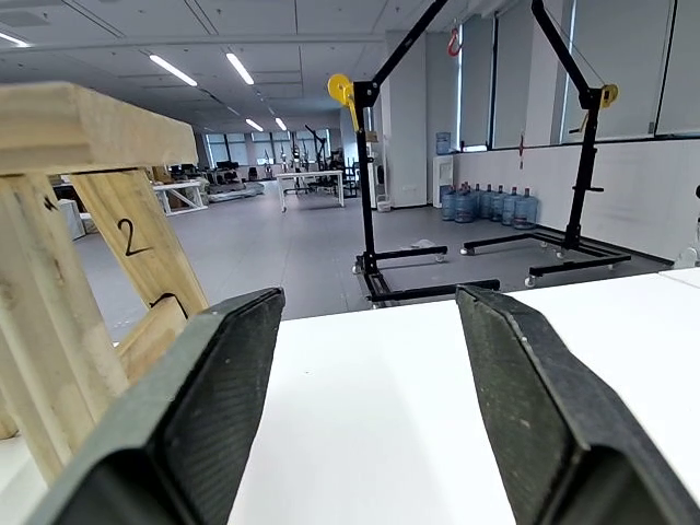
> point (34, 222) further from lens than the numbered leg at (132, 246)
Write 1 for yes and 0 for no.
0
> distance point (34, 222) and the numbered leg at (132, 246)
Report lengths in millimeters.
Looks like 116 millimeters.
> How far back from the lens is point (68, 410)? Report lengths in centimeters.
13.6 centimeters.
